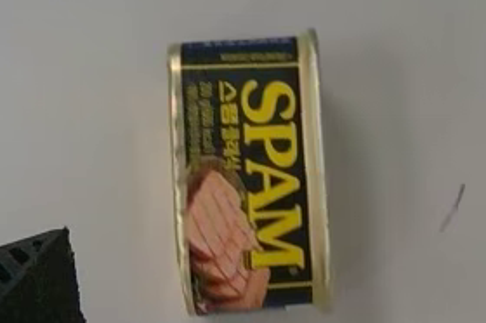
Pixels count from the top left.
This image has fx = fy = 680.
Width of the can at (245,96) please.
about 50 millimetres

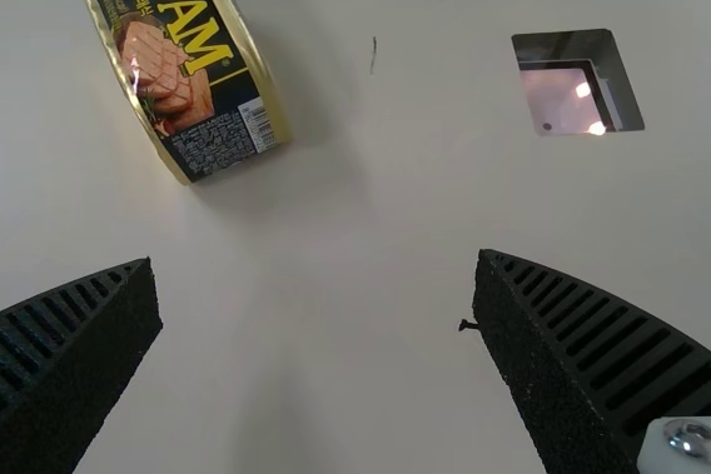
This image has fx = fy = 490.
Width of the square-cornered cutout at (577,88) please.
about 51 millimetres

